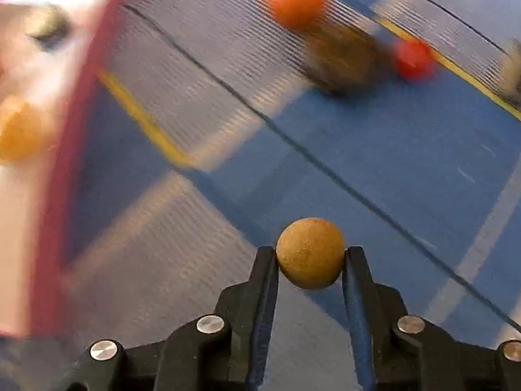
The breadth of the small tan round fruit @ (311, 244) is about 0.9 in.
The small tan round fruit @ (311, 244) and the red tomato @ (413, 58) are 5.0 in apart.
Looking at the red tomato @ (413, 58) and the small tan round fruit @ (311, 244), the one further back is the red tomato.
